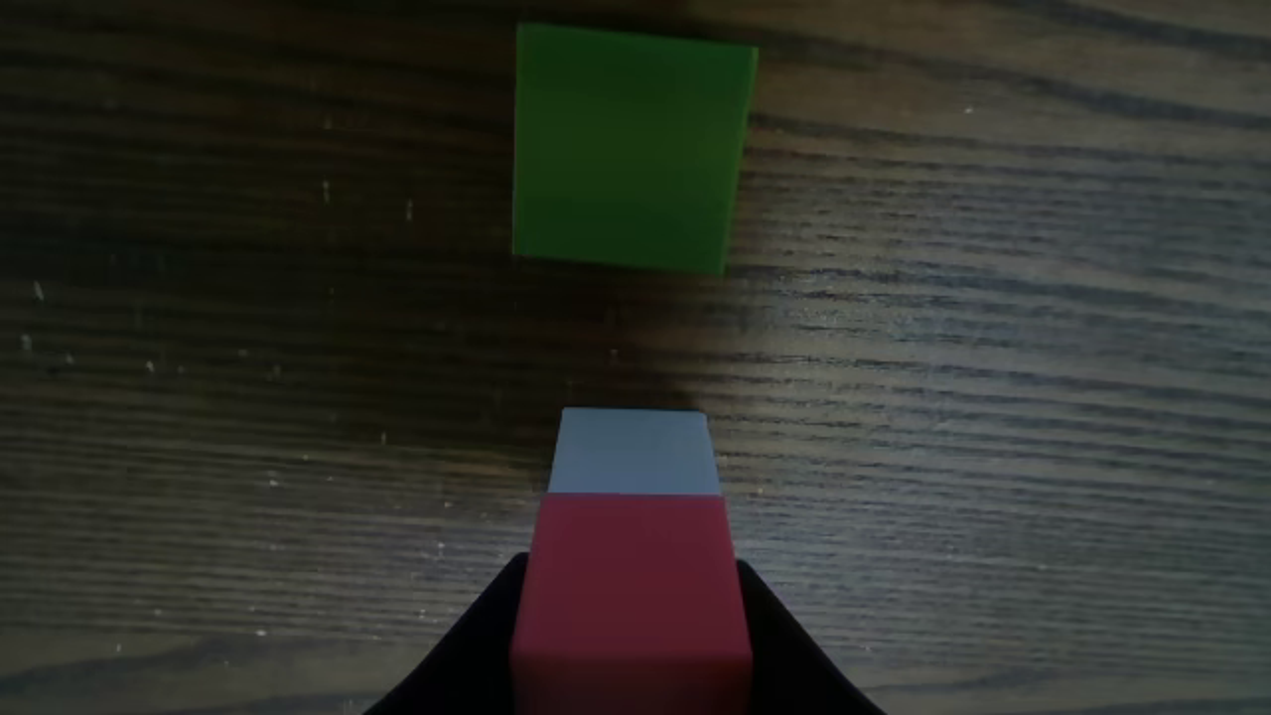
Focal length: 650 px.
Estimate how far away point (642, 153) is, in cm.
7.3
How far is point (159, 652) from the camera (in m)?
0.14
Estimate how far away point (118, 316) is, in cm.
10.9
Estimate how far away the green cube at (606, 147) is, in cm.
7.3
